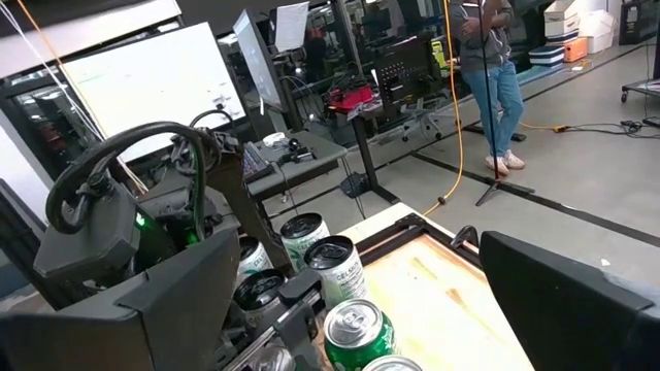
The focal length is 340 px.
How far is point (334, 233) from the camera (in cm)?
258.4
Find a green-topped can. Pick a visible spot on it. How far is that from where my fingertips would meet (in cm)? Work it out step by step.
Where the fingertips would meet: at (368, 242), depth ≈ 10.9 cm
Green-topped can: at (356, 330), depth ≈ 28.5 cm
Ahead = object depth − fingertip depth = 28.5 − 10.9 = 17.6 cm
Right of the fingertips ≈ 0.6 cm
Down from the fingertips ≈ 10.5 cm
Total distance = √(ahead² + right² + down²) = √(17.6² + 0.6² + 10.5²) = 20.5 cm
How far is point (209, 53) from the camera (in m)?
3.08
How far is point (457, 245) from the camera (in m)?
0.76
